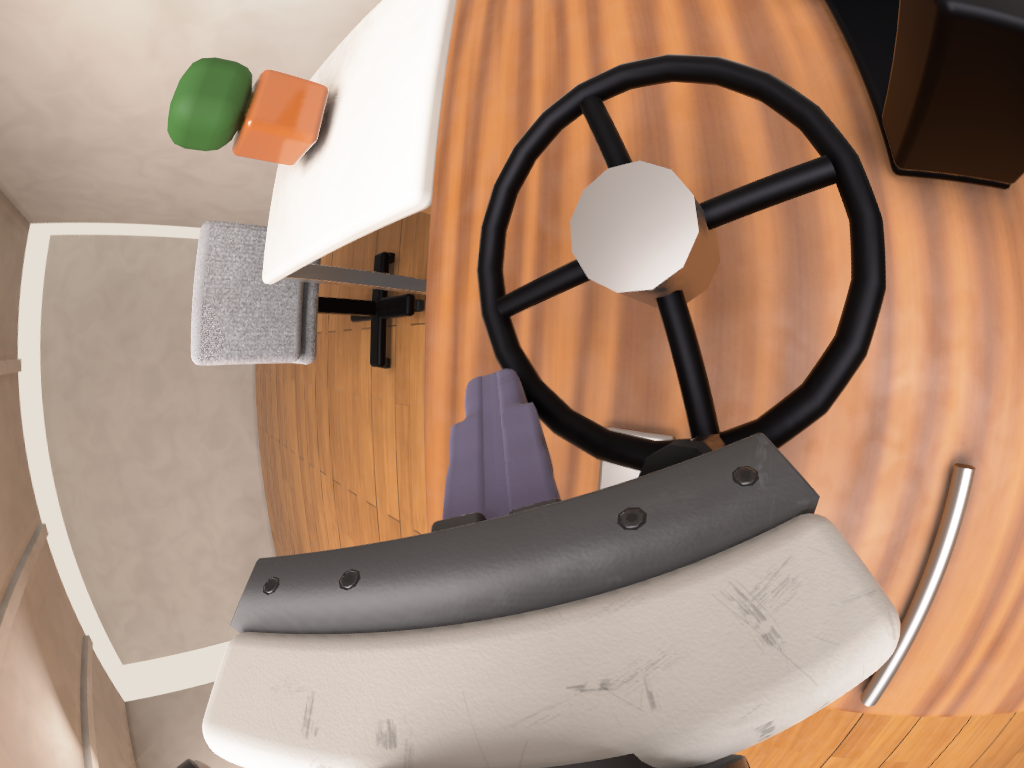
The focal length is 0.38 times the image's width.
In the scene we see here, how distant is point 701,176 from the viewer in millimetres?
217

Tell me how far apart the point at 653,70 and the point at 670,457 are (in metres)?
0.14

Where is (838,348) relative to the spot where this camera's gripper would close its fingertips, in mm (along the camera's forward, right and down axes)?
(-71, 97, -14)

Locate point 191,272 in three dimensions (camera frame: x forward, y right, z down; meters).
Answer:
(3.099, -3.493, -1.215)

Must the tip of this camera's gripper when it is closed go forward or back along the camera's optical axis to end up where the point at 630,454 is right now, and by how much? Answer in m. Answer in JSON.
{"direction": "back", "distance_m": 0.027}

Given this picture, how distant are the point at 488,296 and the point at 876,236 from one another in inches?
5.79

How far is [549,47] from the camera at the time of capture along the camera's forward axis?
0.927 ft

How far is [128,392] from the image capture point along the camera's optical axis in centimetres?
264.2

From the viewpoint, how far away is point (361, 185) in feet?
1.73

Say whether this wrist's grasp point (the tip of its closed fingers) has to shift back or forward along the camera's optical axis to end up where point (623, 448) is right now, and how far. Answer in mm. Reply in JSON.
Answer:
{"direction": "back", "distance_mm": 25}

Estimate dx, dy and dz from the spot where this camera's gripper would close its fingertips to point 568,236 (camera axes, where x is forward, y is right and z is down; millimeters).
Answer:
(137, 50, -121)

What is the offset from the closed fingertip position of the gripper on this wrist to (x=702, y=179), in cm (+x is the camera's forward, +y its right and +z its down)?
(6.5, 13.5, -14.3)

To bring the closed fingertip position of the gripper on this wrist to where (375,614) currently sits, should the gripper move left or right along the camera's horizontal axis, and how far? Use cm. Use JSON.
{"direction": "left", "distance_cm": 1.6}

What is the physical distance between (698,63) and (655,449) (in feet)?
0.46

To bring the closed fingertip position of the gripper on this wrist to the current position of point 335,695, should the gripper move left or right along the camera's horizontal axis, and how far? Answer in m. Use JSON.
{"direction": "left", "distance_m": 0.020}

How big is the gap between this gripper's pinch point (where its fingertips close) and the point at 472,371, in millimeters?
216

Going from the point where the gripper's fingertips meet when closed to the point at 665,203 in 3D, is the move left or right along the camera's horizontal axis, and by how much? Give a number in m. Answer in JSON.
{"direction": "right", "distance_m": 0.051}

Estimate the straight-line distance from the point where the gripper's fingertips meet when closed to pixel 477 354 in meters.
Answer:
0.21

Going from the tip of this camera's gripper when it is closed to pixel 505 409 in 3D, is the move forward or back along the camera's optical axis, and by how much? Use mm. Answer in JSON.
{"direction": "back", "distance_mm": 33}

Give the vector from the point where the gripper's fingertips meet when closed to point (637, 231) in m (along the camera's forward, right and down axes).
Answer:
(-0.046, 0.044, -0.050)
